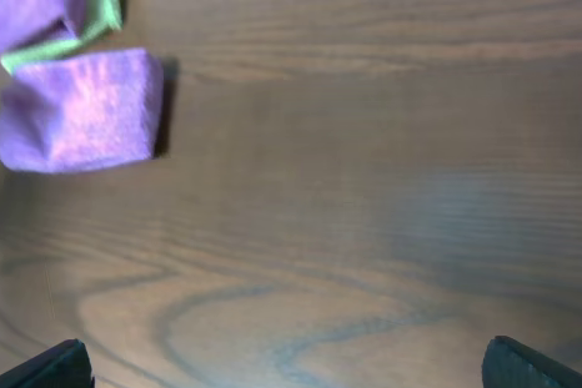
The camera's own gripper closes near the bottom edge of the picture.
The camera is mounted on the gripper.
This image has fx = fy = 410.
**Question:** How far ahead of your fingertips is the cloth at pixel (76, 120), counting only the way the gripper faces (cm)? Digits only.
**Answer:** 29.7

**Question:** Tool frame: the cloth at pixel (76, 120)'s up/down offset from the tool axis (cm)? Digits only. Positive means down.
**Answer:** -0.4

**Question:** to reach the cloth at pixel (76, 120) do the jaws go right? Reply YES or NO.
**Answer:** NO

